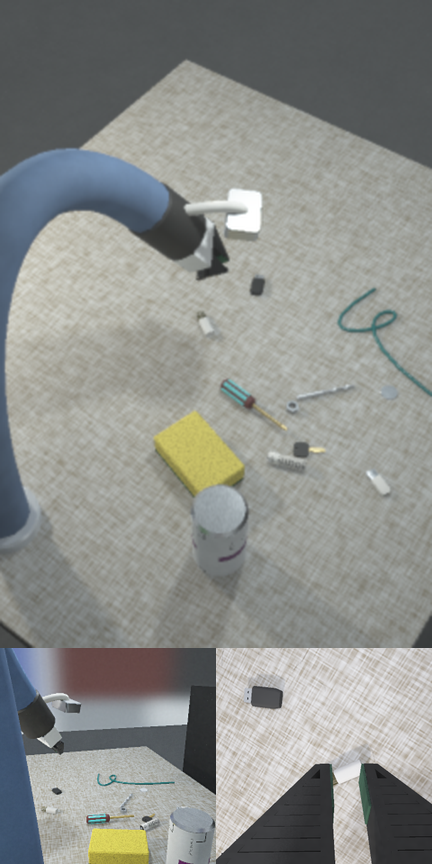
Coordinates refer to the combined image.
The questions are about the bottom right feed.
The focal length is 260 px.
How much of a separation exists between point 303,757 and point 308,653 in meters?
0.101

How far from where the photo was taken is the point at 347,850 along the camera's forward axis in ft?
0.877

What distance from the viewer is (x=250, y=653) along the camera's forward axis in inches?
10.27

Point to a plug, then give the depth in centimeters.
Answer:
(347, 772), 24.5 centimeters

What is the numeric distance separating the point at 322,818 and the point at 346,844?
209 mm

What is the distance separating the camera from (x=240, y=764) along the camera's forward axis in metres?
0.277

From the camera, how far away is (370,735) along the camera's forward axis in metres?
0.249

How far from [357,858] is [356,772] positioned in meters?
0.094

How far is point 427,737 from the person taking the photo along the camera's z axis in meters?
0.240

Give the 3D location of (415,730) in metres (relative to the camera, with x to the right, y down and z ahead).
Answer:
(0.085, -0.024, 0.241)

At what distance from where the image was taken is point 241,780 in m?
0.280

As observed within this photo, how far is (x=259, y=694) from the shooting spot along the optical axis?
0.254 metres

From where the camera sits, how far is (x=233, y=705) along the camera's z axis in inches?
10.66

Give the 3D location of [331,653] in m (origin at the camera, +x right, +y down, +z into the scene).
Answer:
(0.007, -0.097, 0.247)
